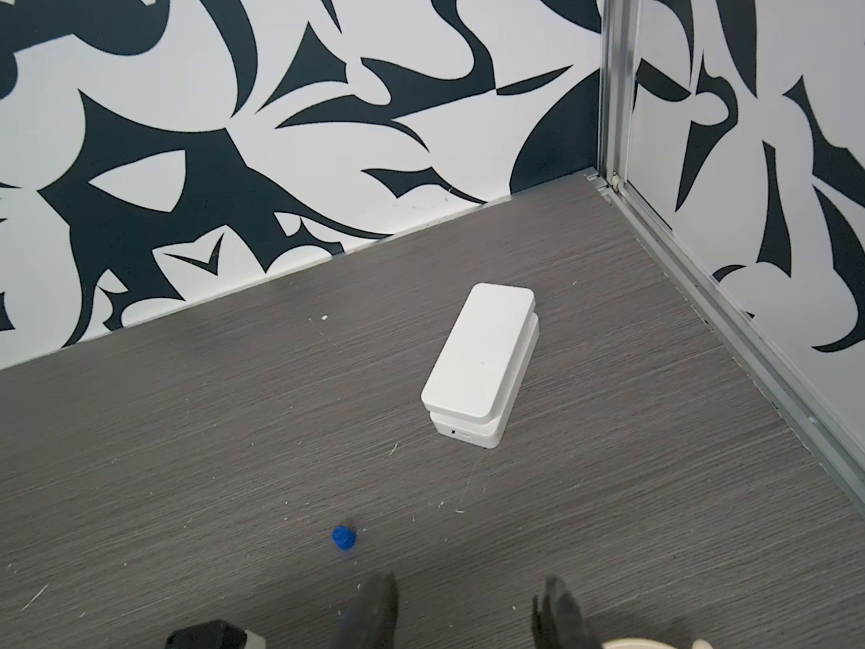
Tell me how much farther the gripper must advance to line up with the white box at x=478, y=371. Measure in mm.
274 millimeters
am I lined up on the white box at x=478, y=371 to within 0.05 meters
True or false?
false
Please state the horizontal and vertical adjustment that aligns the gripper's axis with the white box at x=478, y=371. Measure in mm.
left by 5 millimeters / down by 105 millimeters
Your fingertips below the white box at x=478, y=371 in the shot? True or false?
true
